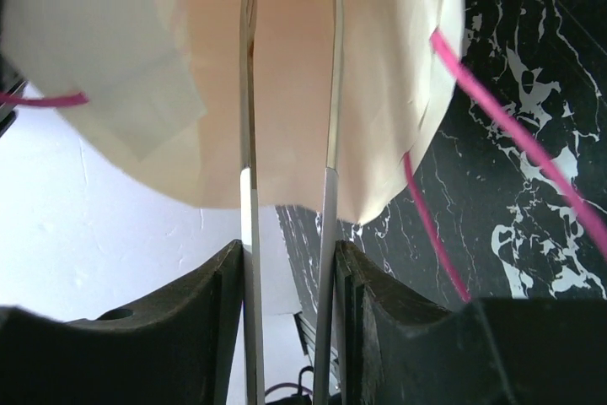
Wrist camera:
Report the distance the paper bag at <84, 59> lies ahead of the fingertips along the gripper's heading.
5.1 centimeters
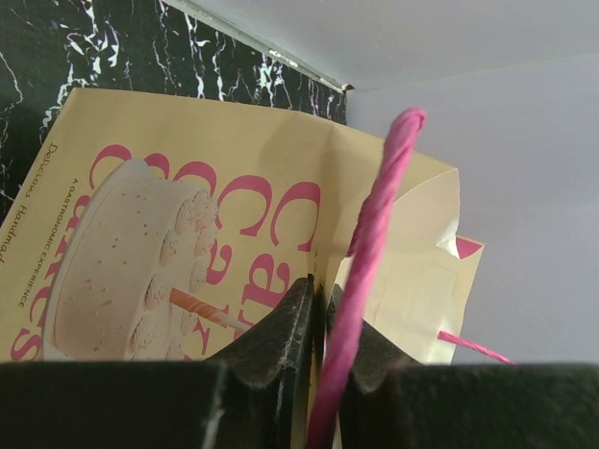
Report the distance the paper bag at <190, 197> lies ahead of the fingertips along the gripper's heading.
4.9 centimeters
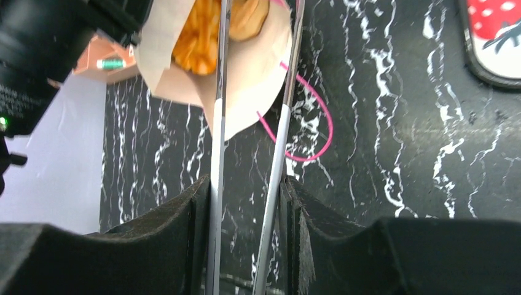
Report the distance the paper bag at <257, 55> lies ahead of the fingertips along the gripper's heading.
26.9 centimeters
